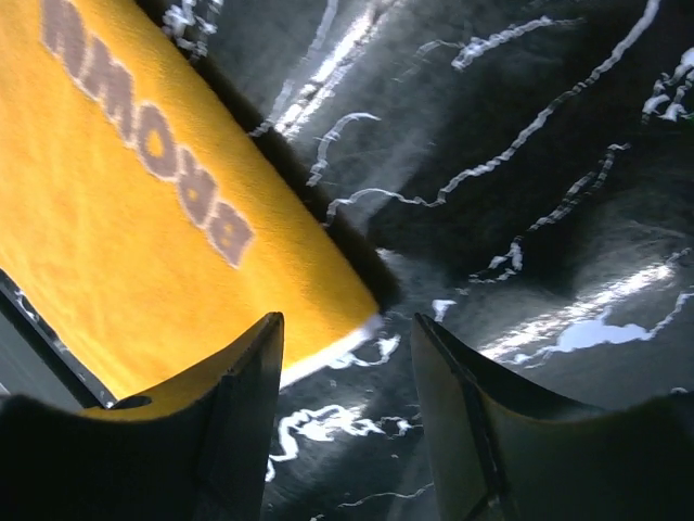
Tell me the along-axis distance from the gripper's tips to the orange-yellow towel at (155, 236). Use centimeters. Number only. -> 6.8
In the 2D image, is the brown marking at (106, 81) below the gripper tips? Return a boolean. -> False
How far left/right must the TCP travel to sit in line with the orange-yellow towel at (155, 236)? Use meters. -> left: 0.097
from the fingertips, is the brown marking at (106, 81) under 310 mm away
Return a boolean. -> True
